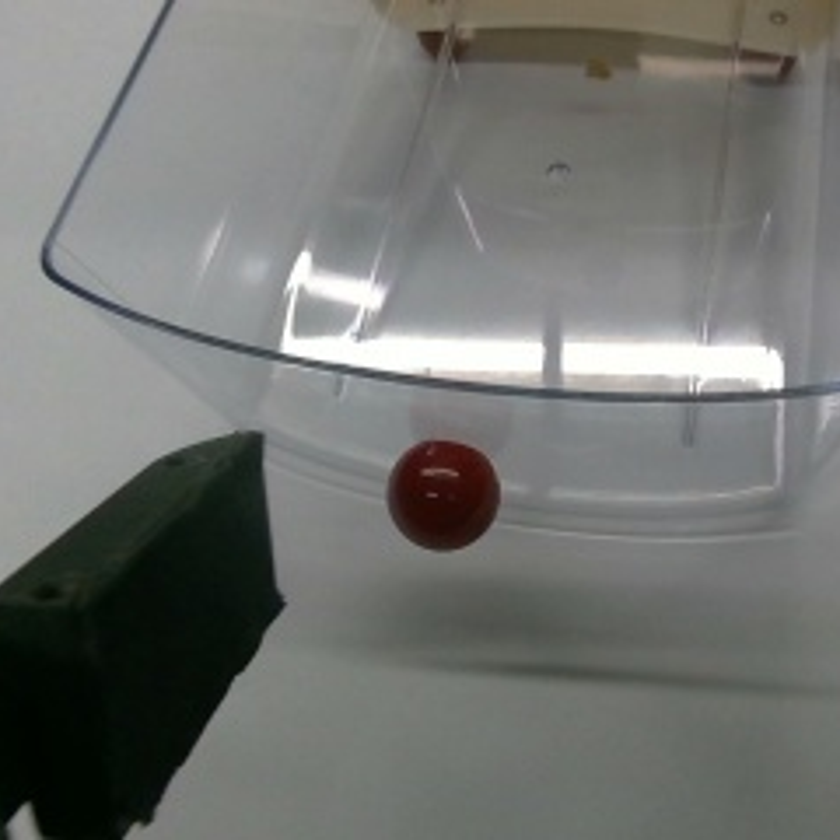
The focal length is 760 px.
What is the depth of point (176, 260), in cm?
19.2
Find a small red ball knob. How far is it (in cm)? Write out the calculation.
Location: (439, 491)
Endpoints: (386, 497), (498, 497)
Size in pixels = 498 - 386 = 112 px
Actual size ≈ 1.7 cm
Depth = focal length · actual size / size in pixels = 760 · 1.7 / 112 = 11.5 cm
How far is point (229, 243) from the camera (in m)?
0.19
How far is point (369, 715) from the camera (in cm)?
13.1
